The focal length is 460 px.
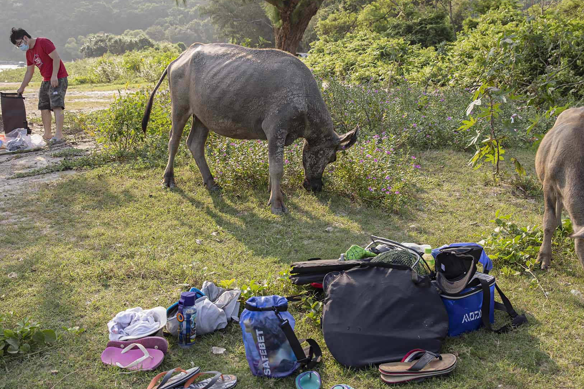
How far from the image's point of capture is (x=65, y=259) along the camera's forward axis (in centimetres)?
499

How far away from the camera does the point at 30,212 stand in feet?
20.9

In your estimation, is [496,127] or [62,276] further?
[496,127]

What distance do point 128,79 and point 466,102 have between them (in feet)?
60.2

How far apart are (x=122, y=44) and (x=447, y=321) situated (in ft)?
165

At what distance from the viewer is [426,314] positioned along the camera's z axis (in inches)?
140

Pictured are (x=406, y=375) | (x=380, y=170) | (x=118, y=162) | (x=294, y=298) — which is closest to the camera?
(x=406, y=375)

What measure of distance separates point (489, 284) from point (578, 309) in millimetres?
1010

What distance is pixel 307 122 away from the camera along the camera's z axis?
644cm

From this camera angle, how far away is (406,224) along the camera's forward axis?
20.1ft

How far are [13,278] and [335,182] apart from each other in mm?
4417

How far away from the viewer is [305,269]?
13.6 ft

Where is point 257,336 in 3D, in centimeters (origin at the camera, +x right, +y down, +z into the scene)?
(-25, 101, 331)

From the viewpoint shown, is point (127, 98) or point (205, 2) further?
point (205, 2)

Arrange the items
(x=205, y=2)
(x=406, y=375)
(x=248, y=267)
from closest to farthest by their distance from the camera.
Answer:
(x=406, y=375), (x=248, y=267), (x=205, y=2)

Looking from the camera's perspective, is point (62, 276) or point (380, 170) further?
point (380, 170)

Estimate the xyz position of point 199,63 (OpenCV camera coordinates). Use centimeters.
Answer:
(-140, -197, 692)

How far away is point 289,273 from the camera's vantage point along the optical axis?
4.32 metres

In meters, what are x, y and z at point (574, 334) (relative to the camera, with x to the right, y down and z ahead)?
(2.26, 1.13, 3.78)

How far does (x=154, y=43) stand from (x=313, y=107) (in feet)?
137

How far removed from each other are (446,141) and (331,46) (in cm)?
1042

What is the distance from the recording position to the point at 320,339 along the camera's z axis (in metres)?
3.72

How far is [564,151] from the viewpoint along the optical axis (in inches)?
188
